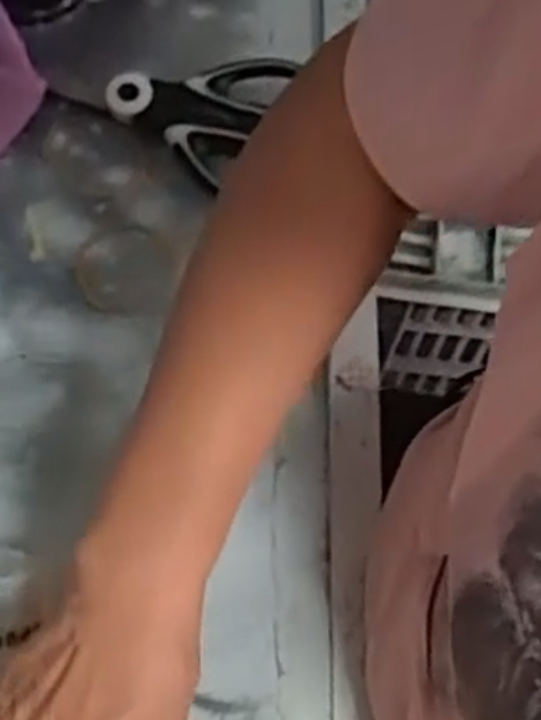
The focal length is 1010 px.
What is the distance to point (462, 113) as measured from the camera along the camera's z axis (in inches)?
13.18

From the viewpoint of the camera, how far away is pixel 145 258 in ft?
1.762

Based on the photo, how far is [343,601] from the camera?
0.456 meters

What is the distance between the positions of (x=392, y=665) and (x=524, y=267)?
0.175 m

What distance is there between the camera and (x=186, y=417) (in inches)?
15.43

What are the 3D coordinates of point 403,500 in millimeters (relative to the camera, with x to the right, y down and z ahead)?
(60, 65, 460)

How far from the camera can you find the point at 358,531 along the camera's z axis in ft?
1.549

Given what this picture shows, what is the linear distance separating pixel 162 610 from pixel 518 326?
16.3cm

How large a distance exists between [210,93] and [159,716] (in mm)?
346

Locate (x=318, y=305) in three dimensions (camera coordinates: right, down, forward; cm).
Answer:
(1.8, -1.9, 40.1)

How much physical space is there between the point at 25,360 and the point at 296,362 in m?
0.166

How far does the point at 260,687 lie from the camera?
1.437 feet

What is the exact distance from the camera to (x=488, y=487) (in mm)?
329

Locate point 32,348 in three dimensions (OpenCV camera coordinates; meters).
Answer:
(-0.119, -0.005, 0.505)

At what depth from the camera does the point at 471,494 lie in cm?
34.4

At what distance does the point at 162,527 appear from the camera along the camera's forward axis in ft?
1.244

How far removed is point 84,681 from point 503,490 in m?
0.167
